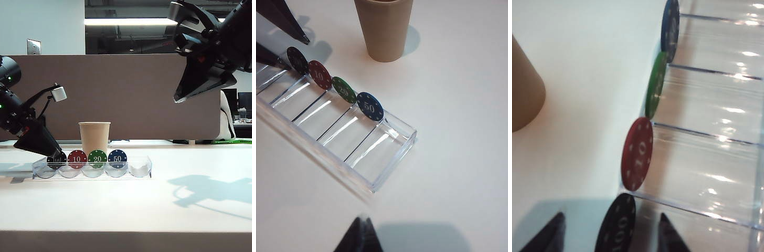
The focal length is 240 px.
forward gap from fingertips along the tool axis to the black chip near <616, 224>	5 mm
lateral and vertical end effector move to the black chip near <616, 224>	Right by 2 mm and down by 8 mm
